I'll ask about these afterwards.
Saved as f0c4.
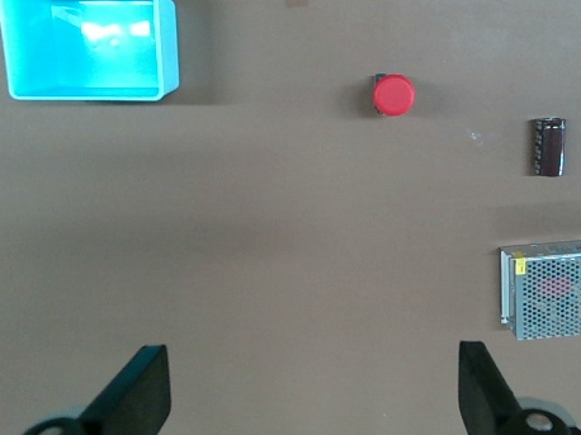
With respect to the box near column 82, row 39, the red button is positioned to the right in the frame.
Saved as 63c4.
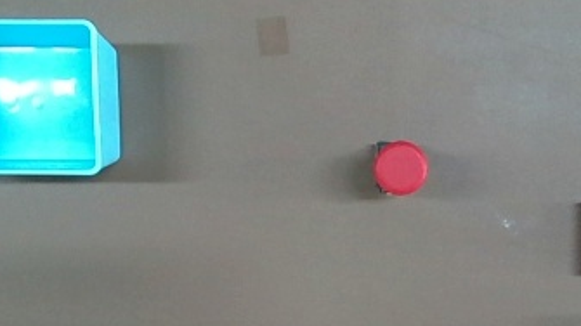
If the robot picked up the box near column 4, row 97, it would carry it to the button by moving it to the right in the frame.
